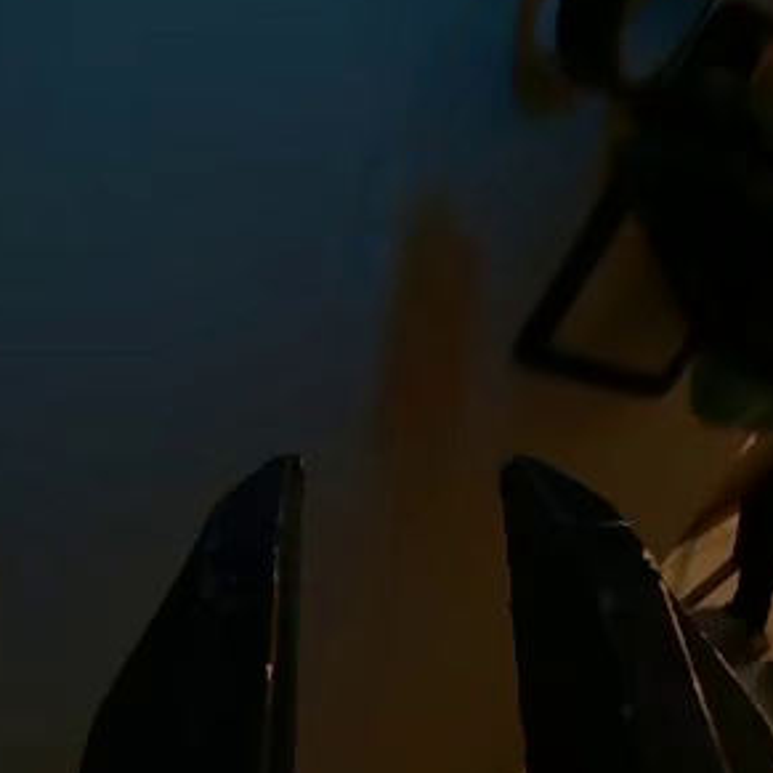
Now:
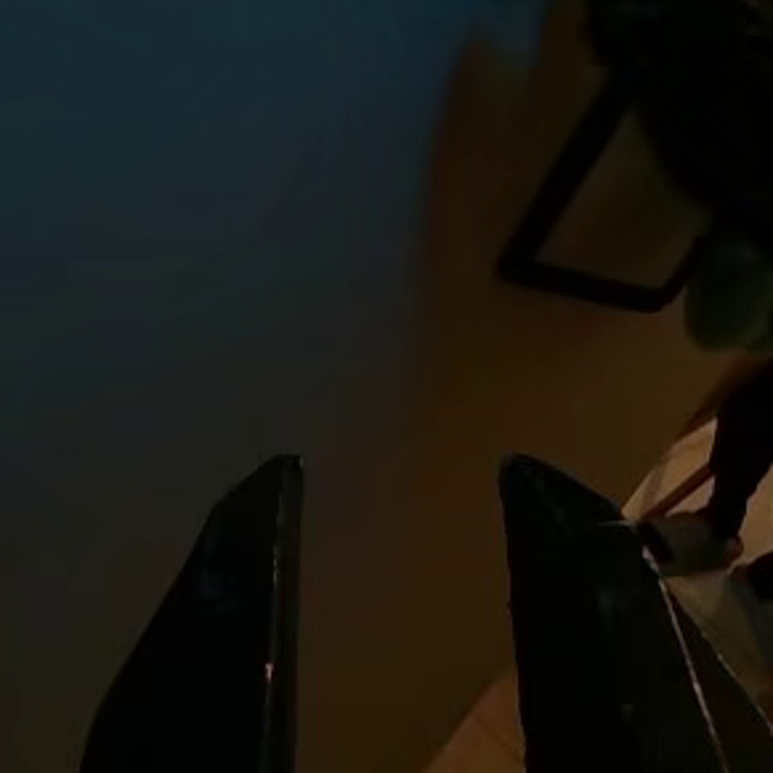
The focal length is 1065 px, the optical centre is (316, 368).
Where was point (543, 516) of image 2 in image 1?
on the gripper
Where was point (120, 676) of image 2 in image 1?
on the gripper
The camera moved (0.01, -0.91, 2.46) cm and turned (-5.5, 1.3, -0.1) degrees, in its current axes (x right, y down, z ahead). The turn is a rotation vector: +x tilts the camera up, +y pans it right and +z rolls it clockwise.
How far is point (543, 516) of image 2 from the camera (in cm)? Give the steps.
In image 1: it moves with the camera, so can't triangulate
Depth by eye ≈ 9.4 cm
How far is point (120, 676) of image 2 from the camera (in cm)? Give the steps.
In image 1: it moves with the camera, so can't triangulate
Depth by eye ≈ 7.9 cm
